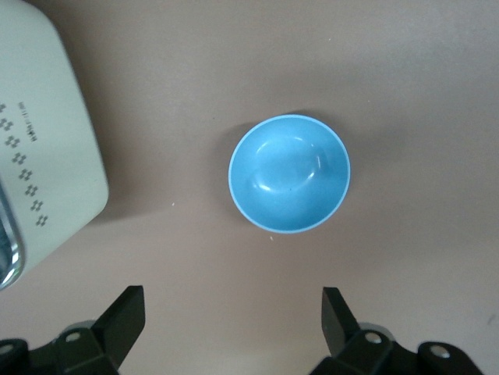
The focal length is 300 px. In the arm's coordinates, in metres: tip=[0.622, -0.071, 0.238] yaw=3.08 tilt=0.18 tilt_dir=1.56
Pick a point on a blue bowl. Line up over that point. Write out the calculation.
Blue bowl: pixel (290, 163)
Spot straight below the gripper: (241, 201)
Offset right in the picture ≈ 0.061 m
Offset up in the picture ≈ 0.037 m
Picture right, in the arm's axes = (cos(yaw), sin(yaw)) = (cos(3.08), sin(3.08)) = (-0.998, 0.062)
Picture up, in the arm's axes = (-sin(yaw), cos(yaw)) = (-0.062, -0.998)
Move = offset right · picture right + offset up · picture up = 0.061 · (-0.998, 0.062) + 0.037 · (-0.062, -0.998) = (-0.063, -0.033) m
Goal = tip + move = (0.622, -0.071) + (-0.063, -0.033) = (0.559, -0.104) m
Length of the move = √((-0.063)² + (-0.033)²) = 0.071 m
Already lined up (within 0.02 m)? 0.071 ≥ 0.02, so no
